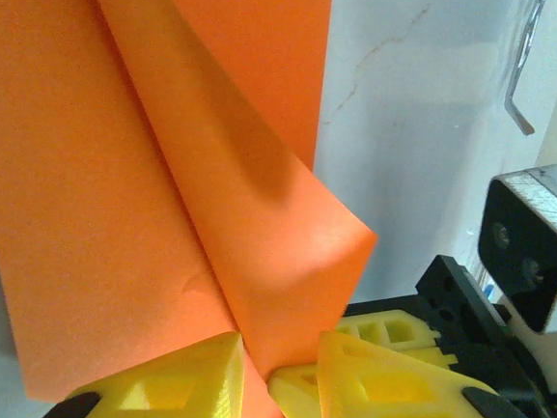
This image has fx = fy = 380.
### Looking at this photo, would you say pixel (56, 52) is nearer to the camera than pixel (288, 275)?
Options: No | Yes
Yes

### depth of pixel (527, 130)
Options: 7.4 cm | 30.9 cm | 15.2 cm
30.9 cm

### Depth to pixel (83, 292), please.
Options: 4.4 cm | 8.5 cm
8.5 cm

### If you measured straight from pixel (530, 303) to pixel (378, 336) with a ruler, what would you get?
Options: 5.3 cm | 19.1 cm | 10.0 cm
5.3 cm

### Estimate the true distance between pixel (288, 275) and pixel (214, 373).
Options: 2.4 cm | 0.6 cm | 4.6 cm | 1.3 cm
4.6 cm

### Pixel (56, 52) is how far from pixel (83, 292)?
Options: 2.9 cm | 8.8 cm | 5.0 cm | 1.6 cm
5.0 cm

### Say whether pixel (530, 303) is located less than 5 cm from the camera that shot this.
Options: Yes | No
No

